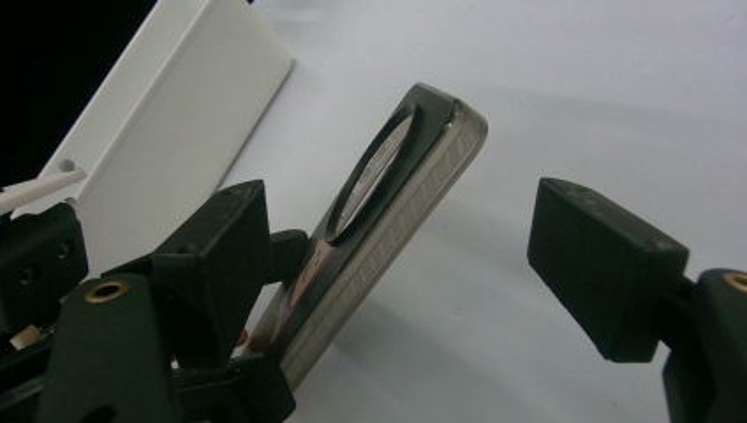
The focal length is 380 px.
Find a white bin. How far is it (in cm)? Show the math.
Position in the image: (177, 113)
Edges: (97, 92), (222, 177)
Size in pixels = sqrt((222 - 97)^2 + (177 - 92)^2) = 151 px
True size: about 13.1 cm
Distance = focal length * true size / size in pixels = 380 * 13.1 / 151 = 33.0 cm
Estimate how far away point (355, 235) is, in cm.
13.6
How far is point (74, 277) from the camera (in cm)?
17.1
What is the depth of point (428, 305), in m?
0.209
